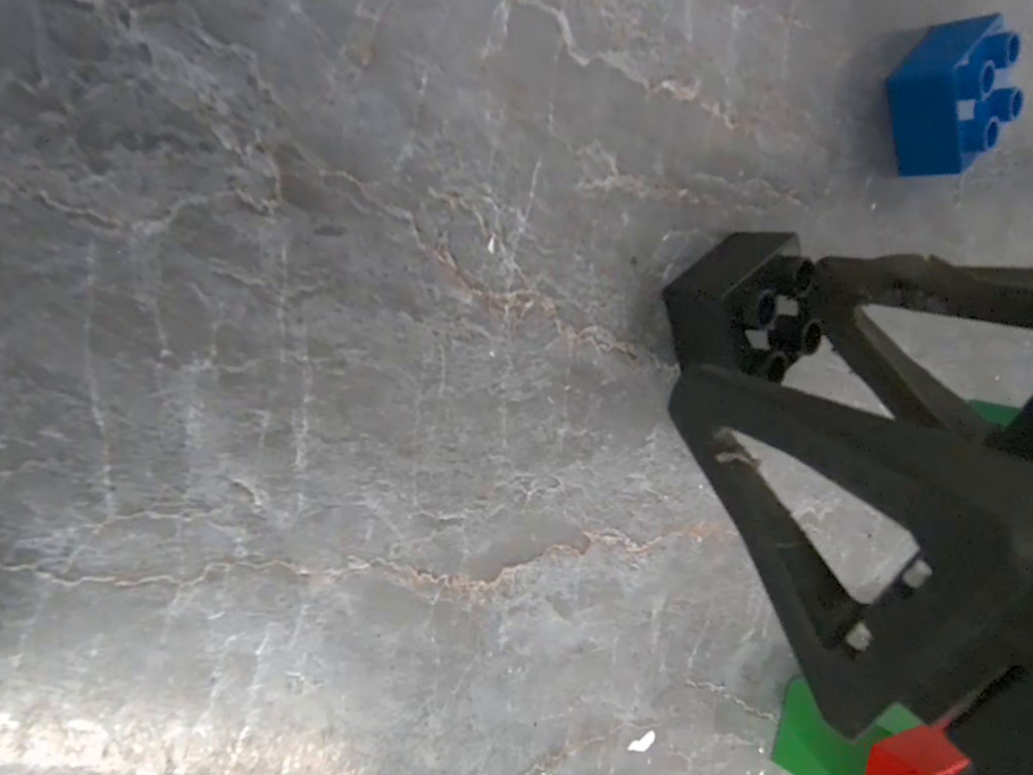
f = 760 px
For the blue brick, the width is four centimetres.
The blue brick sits twenty-two centimetres from the camera.
